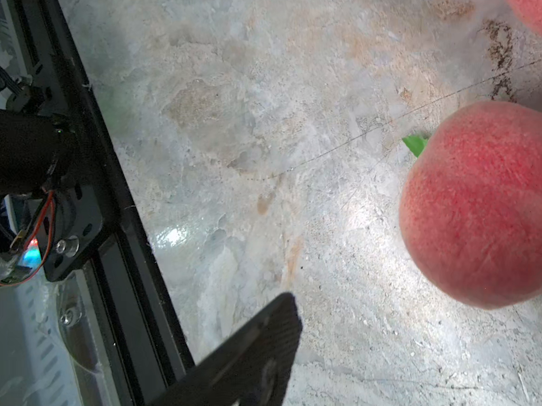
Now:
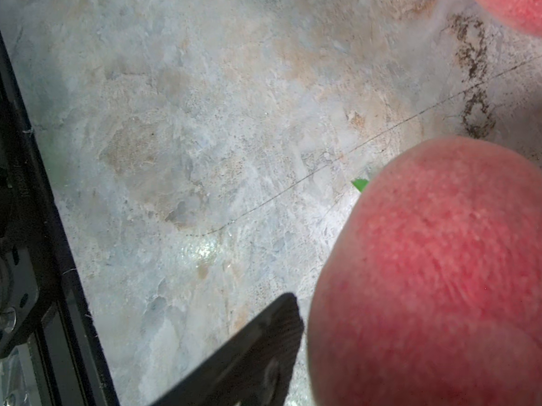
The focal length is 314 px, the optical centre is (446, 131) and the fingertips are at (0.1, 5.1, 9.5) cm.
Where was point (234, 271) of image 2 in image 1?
[291, 208]
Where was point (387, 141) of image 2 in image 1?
[430, 111]
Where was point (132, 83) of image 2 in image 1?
[197, 51]
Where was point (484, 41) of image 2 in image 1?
[511, 41]
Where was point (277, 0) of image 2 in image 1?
out of view
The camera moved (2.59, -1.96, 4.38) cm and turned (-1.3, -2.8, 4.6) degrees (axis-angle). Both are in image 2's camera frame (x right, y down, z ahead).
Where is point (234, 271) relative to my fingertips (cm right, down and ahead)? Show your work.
Same point in image 1: (291, 208)
Lens distortion: small
With the camera's turn undone = (291, 208) rotated by (1.3, 2.8, -4.6) degrees = (317, 210)
Shift in x = 317 − 234 = 83 px
Pixels from centre = 317 − 446 = -129 px
Depth = (focal length × move right − pixels from centre × move ahead) / shift = (314 × 2.59 − (-129) × 4.38) / 83 = (813.26 − (-565.02)) / 83 = 1378.28 / 83 = 16.6 cm
Right of the camera ≈ -11.3 cm
Down from the camera ≈ 7.0 cm
Offset = (right, down, depth) − fingertips = (-11.3, 7.0, 16.6) − (0.1, 5.1, 9.5) = (-11.4, 1.9, 7.1) cm
If I closed now, would that point be between the fingertips? no
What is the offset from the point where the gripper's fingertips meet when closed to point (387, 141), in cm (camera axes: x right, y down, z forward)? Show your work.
Same point in image 1: (430, 111)
Lens distortion: small
With the camera's turn undone = (430, 111) rotated by (1.3, 2.8, -4.6) degrees = (443, 105)
Shift in x = 443 − 387 = 56 px
Pixels from centre = 443 − 446 = -3 px
Depth = (focal length × move right − pixels from centre × move ahead) / shift = (314 × 2.59 − (-3) × 4.38) / 56 = (813.26 − (-13.14)) / 56 = 826.4 / 56 = 14.8 cm
Right of the camera = (x − centre x) × depth / focal length = (387 − 446) × 14.8 / 314 = -2.8 cm
Down from the camera = (y − centre y) × depth / focal length = (141 − 131) × 14.8 / 314 = 0.5 cm
Offset = (right, down, depth) − fingertips = (-2.8, 0.5, 14.8) − (0.1, 5.1, 9.5) = (-2.9, -4.6, 5.3) cm
If I closed now, would that point be between the fingertips? no
